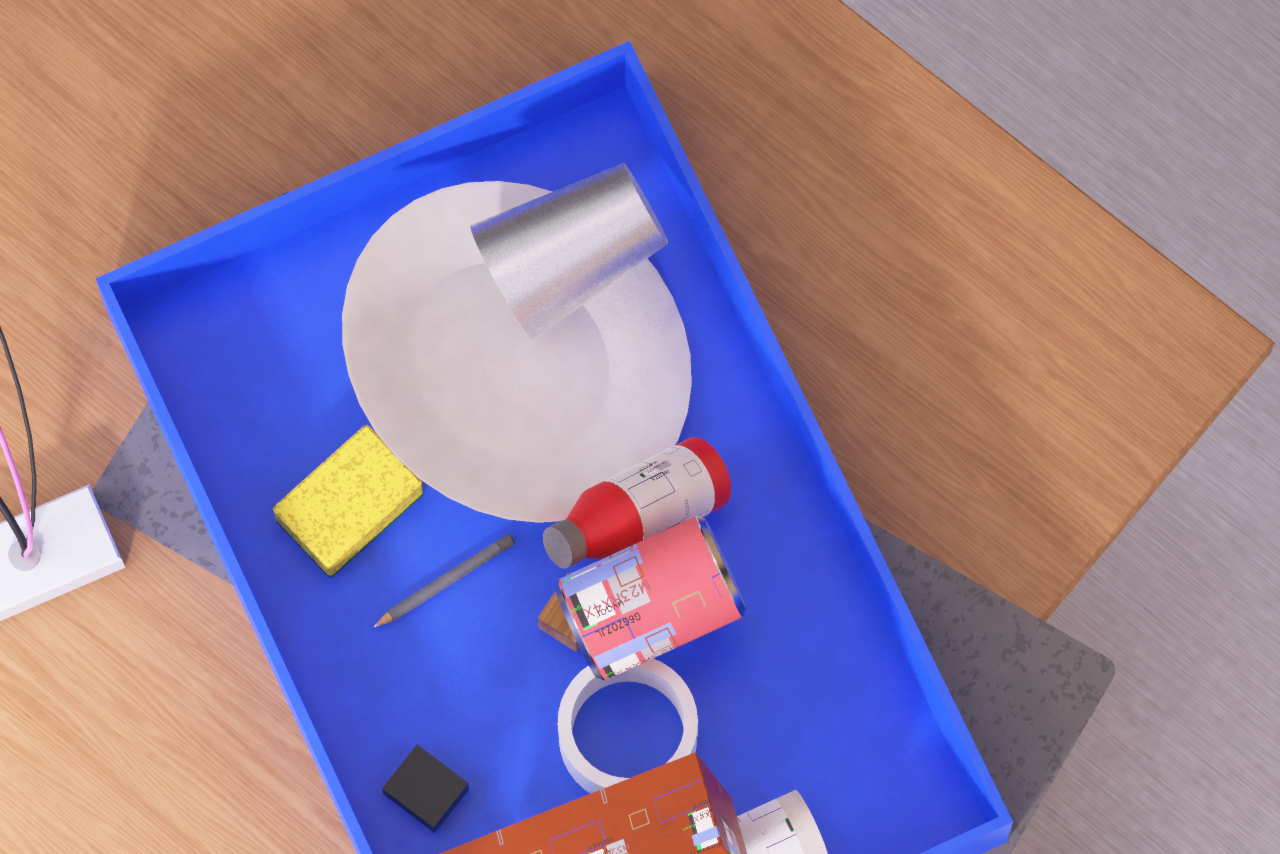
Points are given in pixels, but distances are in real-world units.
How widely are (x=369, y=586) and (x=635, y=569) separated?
0.219 meters

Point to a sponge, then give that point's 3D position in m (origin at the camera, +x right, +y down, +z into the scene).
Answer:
(348, 501), at (-0.198, 0.051, 3.943)

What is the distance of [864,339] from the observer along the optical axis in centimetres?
401.1

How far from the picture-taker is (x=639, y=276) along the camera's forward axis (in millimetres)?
4015

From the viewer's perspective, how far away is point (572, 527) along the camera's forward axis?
12.701 ft

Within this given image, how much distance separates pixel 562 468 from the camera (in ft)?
12.956

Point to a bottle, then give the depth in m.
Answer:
[641,503], 3.887 m

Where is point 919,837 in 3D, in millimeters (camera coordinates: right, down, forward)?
(188, 277, 3921)

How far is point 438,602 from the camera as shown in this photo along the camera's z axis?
396.2 centimetres

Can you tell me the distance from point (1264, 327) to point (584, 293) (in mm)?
970

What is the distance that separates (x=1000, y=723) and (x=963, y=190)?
0.378 metres

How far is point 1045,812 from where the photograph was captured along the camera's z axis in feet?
15.187

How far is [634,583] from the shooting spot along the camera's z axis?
3.839m

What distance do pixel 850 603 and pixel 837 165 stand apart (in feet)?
1.026

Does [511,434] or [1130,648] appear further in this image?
[1130,648]

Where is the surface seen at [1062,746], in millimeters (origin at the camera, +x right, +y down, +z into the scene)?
(286, 216, 3939)

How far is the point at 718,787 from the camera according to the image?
3806mm
